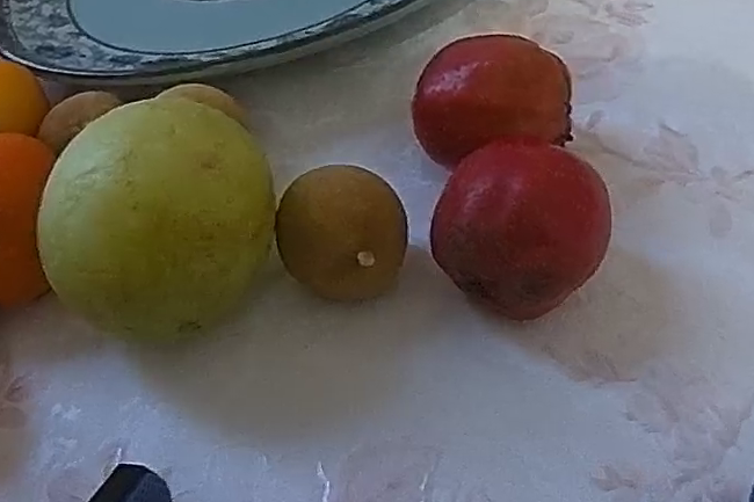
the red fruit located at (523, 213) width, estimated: 3 centimetres.
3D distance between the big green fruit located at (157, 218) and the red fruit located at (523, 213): 6 centimetres.
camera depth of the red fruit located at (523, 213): 12 centimetres.
